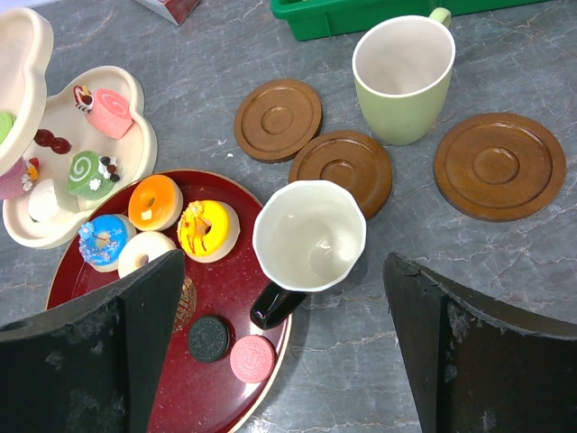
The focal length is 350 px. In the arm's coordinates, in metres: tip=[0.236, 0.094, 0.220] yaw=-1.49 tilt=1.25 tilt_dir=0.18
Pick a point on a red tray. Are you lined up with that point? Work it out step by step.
Red tray: pixel (201, 399)
Where the gripper would land if lowered straight down: (326, 291)
Offset right in the picture ~ -0.150 m
Offset up in the picture ~ -0.084 m
Picture right, in the arm's axes = (cos(yaw), sin(yaw)) = (cos(-1.49), sin(-1.49)) = (0.081, -0.997)
Picture up, in the arm's axes = (-sin(yaw), cos(yaw)) = (0.997, 0.081)
Move = offset right * picture right + offset up * picture up = -0.150 * (0.081, -0.997) + (-0.084) * (0.997, 0.081) = (-0.096, 0.143) m
New position = tip + move = (0.236, 0.094) + (-0.096, 0.143) = (0.140, 0.237) m
Length of the move = sqrt((-0.096)**2 + 0.143**2) = 0.172 m
Lined up (within 0.02 m)? 0.172 >= 0.02, so no
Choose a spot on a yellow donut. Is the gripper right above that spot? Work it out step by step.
Yellow donut: pixel (205, 221)
Where the gripper would land if lowered straight down: (326, 291)
Offset right in the picture ~ -0.141 m
Offset up in the picture ~ 0.092 m
Picture right, in the arm's axes = (cos(yaw), sin(yaw)) = (cos(-1.49), sin(-1.49)) = (0.081, -0.997)
Picture up, in the arm's axes = (-sin(yaw), cos(yaw)) = (0.997, 0.081)
Move = offset right * picture right + offset up * picture up = -0.141 * (0.081, -0.997) + 0.092 * (0.997, 0.081) = (0.080, 0.148) m
New position = tip + move = (0.236, 0.094) + (0.080, 0.148) = (0.316, 0.242) m
Length of the move = sqrt(0.080**2 + 0.148**2) = 0.168 m
Lined up (within 0.02 m)? 0.168 >= 0.02, so no
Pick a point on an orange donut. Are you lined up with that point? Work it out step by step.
Orange donut: pixel (155, 205)
Where the gripper would land if lowered straight down: (326, 291)
Offset right in the picture ~ -0.203 m
Offset up in the picture ~ 0.117 m
Picture right, in the arm's axes = (cos(yaw), sin(yaw)) = (cos(-1.49), sin(-1.49)) = (0.081, -0.997)
Picture up, in the arm's axes = (-sin(yaw), cos(yaw)) = (0.997, 0.081)
Move = offset right * picture right + offset up * picture up = -0.203 * (0.081, -0.997) + 0.117 * (0.997, 0.081) = (0.100, 0.212) m
New position = tip + move = (0.236, 0.094) + (0.100, 0.212) = (0.336, 0.306) m
Length of the move = sqrt(0.100**2 + 0.212**2) = 0.234 m
Lined up (within 0.02 m)? 0.234 >= 0.02, so no
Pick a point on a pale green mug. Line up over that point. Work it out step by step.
Pale green mug: pixel (403, 59)
Where the gripper would land if lowered straight down: (326, 291)
Offset right in the picture ~ 0.077 m
Offset up in the picture ~ 0.220 m
Picture right, in the arm's axes = (cos(yaw), sin(yaw)) = (cos(-1.49), sin(-1.49)) = (0.081, -0.997)
Picture up, in the arm's axes = (-sin(yaw), cos(yaw)) = (0.997, 0.081)
Move = offset right * picture right + offset up * picture up = 0.077 * (0.081, -0.997) + 0.220 * (0.997, 0.081) = (0.226, -0.059) m
New position = tip + move = (0.236, 0.094) + (0.226, -0.059) = (0.462, 0.035) m
Length of the move = sqrt(0.226**2 + (-0.059)**2) = 0.234 m
Already lined up (within 0.02 m)? 0.234 >= 0.02, so no
